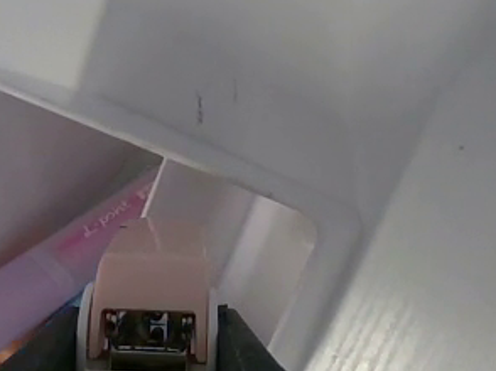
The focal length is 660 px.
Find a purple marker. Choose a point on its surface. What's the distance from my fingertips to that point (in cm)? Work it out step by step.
Where the fingertips would meet: at (148, 326), depth ~ 14.9 cm
Purple marker: at (19, 295), depth ~ 21.0 cm
Forward = object depth - fingertip depth = 21.0 - 14.9 = 6.1 cm
Right of the fingertips ~ -4.3 cm
Down from the fingertips ~ -0.2 cm
Total distance = sqrt(forward**2 + right**2 + down**2) = sqrt(6.1**2 + (-4.3)**2 + (-0.2)**2) = 7.5 cm
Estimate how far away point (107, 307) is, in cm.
13.1
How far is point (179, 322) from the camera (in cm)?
13.1
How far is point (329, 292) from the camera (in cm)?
26.6
